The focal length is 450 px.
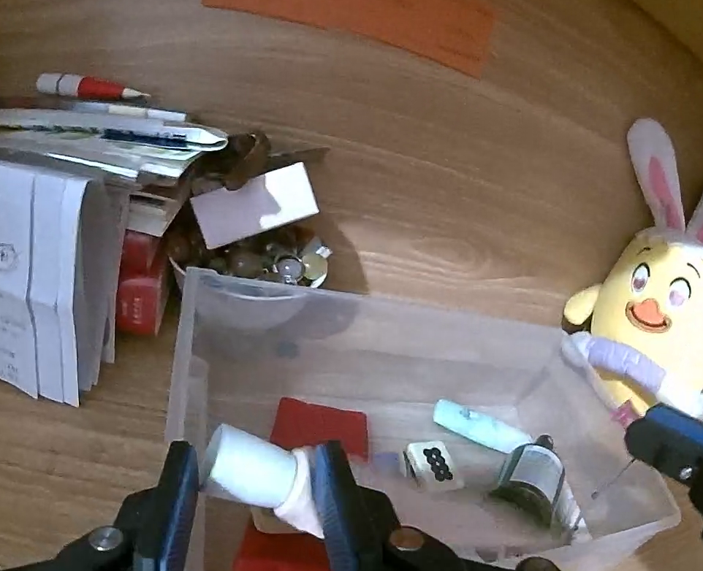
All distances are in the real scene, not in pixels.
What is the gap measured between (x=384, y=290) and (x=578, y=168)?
0.22m

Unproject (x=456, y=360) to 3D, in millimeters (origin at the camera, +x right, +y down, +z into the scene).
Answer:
(69, 47, 284)

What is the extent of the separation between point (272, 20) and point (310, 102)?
67mm

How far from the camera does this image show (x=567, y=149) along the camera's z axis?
35.8 centimetres

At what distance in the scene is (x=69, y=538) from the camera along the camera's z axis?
0.14 metres

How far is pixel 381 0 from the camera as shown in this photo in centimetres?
27.6

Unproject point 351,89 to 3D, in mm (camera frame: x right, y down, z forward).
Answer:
(5, -143, 307)

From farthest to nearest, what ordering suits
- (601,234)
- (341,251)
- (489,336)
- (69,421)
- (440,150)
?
(601,234)
(341,251)
(440,150)
(489,336)
(69,421)

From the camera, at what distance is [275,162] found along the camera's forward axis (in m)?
0.27

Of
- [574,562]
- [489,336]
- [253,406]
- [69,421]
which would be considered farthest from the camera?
[489,336]

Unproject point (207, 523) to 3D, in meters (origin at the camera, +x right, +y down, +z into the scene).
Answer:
(-0.063, 0.109, 0.178)

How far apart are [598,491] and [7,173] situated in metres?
0.36

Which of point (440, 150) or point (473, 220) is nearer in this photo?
point (440, 150)

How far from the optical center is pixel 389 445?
25.8 centimetres

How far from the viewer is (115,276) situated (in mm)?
223

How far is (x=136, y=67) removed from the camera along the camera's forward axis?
26.5cm

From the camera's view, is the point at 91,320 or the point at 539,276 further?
the point at 539,276

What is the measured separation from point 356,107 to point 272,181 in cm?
10.1

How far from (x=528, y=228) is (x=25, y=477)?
423mm

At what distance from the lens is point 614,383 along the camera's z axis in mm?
346

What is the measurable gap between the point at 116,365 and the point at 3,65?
0.25 meters

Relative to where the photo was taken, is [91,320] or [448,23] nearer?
[91,320]

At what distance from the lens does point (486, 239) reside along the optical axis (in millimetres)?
392
